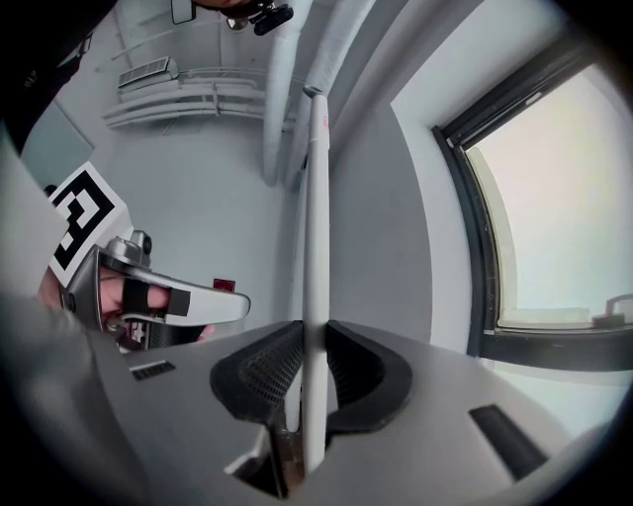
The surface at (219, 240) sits 114.7cm from the camera.
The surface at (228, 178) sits 126.0cm from the camera.
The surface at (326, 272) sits 11.1cm from the camera.
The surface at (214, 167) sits 122.8cm from the camera.
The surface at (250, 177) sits 132.8cm from the camera.
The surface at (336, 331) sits 9.2cm from the camera.
